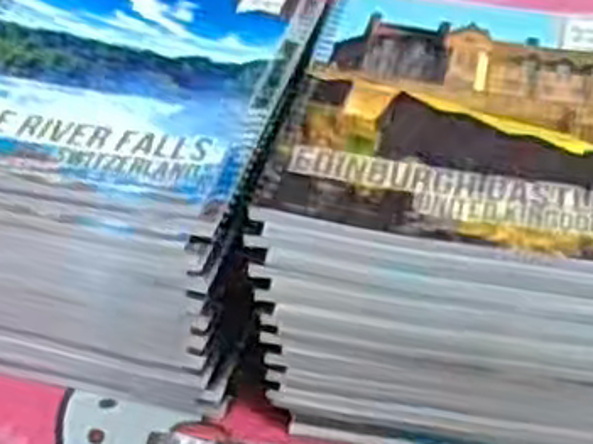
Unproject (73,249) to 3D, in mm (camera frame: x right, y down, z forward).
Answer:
(-95, 11, 498)

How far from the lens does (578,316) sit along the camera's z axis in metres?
0.459

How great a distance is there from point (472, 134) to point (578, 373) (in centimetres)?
11.0

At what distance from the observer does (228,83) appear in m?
0.536

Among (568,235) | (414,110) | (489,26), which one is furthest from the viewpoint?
(489,26)

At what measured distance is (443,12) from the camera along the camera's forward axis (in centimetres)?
59.6

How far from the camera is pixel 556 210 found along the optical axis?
46.8 cm

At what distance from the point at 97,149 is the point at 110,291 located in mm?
62

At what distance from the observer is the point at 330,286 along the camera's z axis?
1.566 feet

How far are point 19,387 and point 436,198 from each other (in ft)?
0.711

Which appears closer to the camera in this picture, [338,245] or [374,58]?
[338,245]

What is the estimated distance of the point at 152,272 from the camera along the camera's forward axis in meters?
0.492

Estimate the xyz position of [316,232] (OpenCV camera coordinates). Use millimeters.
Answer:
(8, 4, 466)

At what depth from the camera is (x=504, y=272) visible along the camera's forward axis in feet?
1.486

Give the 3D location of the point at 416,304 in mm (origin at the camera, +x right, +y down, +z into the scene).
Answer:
(48, 33, 474)

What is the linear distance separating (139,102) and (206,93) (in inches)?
1.21

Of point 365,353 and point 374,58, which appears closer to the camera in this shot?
point 365,353

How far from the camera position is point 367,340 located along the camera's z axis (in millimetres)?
489

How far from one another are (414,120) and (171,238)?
0.120 m

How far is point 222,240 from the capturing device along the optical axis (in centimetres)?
47.5

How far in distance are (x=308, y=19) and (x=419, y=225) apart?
0.547ft

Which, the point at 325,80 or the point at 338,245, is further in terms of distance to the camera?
the point at 325,80

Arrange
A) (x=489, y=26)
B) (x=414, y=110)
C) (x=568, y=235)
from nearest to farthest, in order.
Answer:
(x=568, y=235)
(x=414, y=110)
(x=489, y=26)
